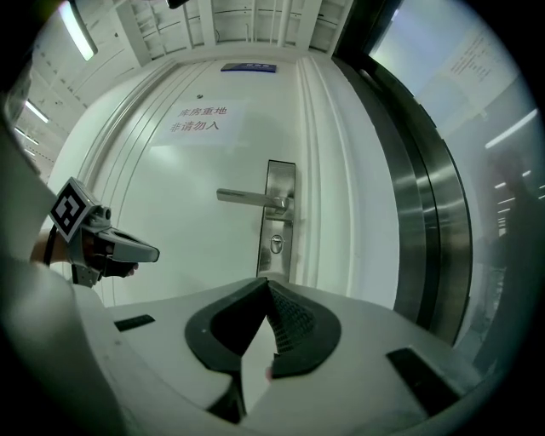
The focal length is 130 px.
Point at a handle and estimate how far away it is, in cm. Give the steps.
Pixel: (248, 198)
Endpoints: (216, 194), (287, 206)
Size in pixels = √((287 - 216)² + (206 - 194)²) = 72 px
True size ≈ 12.9 cm
Depth = focal length × true size / size in pixels = 130 × 12.9 / 72 = 23.3 cm
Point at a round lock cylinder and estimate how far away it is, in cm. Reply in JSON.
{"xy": [278, 244], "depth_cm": 25.8}
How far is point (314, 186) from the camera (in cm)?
26.6
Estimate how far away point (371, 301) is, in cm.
21.6
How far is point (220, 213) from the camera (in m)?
0.275
